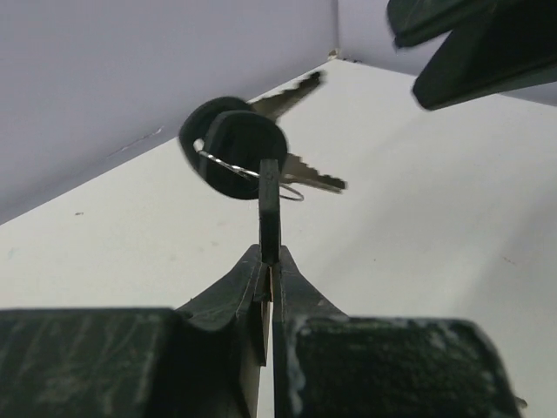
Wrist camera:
Q: If I'm looking through this camera, how far away is the spot at [466, 40] in cm? Tell me briefly.
A: The depth of the spot at [466, 40] is 13.5 centimeters.
Q: If I'm looking through this camera, how far away is the spot at [313, 278] in cm? Tell me briefly.
A: The depth of the spot at [313, 278] is 31.8 centimeters.
Q: If I'm looking through this camera, how far away is the spot at [205, 285] in cm? Tell me briefly.
A: The depth of the spot at [205, 285] is 33.1 centimeters.
Q: If I'm looking through this camera, how far away is the spot at [542, 158] in cm? Tell me briefly.
A: The depth of the spot at [542, 158] is 39.4 centimeters.
Q: If I'm looking through this camera, how far away is the spot at [281, 83] in cm? Tell me briefly.
A: The depth of the spot at [281, 83] is 72.3 centimeters.
Q: If I'm looking through this camera, how far away is the spot at [285, 121] in cm? Tell me briefly.
A: The depth of the spot at [285, 121] is 55.0 centimeters.
Q: What's the camera depth reading for the spot at [95, 327] in cm? Answer in a sentence.
A: The camera's distance to the spot at [95, 327] comes out to 3.3 centimeters.
